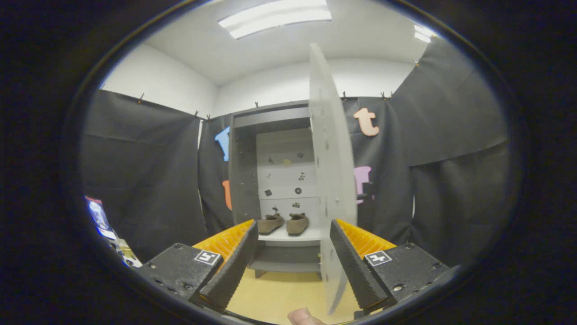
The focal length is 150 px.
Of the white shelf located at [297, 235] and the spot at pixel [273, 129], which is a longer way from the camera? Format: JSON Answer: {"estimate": "spot at pixel [273, 129]"}
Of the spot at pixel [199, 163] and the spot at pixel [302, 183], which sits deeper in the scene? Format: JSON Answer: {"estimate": "spot at pixel [199, 163]"}
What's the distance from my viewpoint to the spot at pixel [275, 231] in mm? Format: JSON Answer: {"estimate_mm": 606}
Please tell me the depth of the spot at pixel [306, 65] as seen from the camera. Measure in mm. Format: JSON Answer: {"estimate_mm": 1332}
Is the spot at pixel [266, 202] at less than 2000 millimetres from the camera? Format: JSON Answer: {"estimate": true}
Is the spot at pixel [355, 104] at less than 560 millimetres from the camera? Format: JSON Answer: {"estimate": false}
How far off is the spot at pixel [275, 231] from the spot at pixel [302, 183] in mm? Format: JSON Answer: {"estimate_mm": 328}
